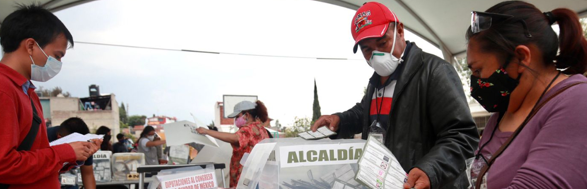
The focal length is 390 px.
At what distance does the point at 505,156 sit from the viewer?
104 cm

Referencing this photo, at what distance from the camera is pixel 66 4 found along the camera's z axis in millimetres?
9214

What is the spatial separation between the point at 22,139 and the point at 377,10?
5.60ft

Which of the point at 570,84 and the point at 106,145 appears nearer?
the point at 570,84

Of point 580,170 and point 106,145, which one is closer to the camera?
point 580,170

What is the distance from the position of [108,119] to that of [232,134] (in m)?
19.4

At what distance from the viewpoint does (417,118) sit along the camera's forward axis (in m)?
1.64

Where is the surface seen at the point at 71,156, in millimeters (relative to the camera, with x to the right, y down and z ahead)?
(-1040, 291, 1854)

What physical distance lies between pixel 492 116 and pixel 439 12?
33.2ft

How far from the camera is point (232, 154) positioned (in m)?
4.70

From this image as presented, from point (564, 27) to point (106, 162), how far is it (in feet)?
18.8

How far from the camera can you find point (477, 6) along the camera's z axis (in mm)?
9766

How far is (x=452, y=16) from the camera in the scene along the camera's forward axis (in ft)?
35.1

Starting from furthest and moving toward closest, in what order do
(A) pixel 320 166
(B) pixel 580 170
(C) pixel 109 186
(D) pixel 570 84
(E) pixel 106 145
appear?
1. (E) pixel 106 145
2. (C) pixel 109 186
3. (A) pixel 320 166
4. (D) pixel 570 84
5. (B) pixel 580 170

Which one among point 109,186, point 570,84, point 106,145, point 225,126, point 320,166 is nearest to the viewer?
point 570,84

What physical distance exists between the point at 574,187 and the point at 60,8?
10.5m

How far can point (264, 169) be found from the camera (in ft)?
4.61

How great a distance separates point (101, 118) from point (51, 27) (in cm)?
2136

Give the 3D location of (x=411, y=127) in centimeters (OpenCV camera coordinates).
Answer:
(51, 14, 164)

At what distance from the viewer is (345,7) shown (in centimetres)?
1117

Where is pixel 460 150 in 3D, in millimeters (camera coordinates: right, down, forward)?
(631, 211, 1442)

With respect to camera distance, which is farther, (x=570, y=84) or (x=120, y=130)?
(x=120, y=130)

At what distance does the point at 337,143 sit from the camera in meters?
1.36
